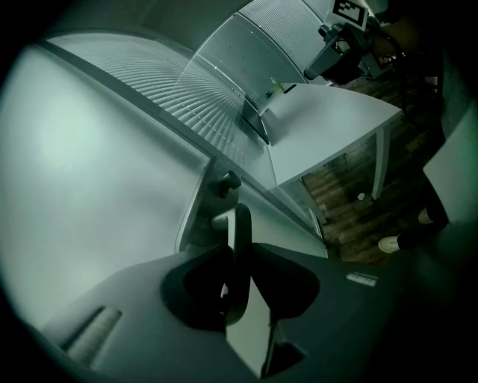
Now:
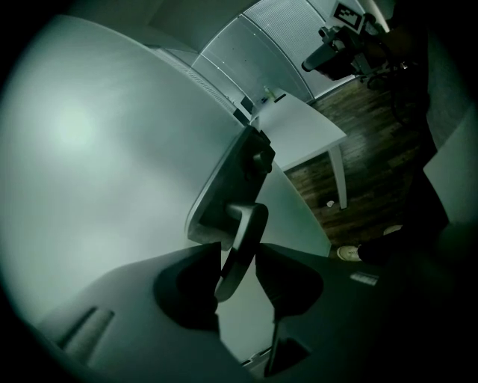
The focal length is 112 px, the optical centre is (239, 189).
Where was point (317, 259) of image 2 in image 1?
on the gripper
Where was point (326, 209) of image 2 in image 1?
[358, 203]
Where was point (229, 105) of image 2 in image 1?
[236, 99]
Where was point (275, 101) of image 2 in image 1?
[284, 92]
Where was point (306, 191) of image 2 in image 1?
[331, 187]
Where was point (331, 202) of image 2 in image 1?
[362, 194]
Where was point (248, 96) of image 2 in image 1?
[248, 94]
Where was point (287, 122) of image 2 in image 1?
[319, 104]
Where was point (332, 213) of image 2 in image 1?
[366, 206]
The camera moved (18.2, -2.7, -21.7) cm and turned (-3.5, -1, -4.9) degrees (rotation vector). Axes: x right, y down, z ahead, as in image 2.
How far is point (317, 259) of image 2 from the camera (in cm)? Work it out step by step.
Match in image 1: it moves with the camera, so can't triangulate
Estimated depth ≈ 5.5 cm
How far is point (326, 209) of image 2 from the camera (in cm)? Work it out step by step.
Match in image 1: (358, 203)
Lens distortion: too large to triangulate
Estimated depth ≈ 86.6 cm
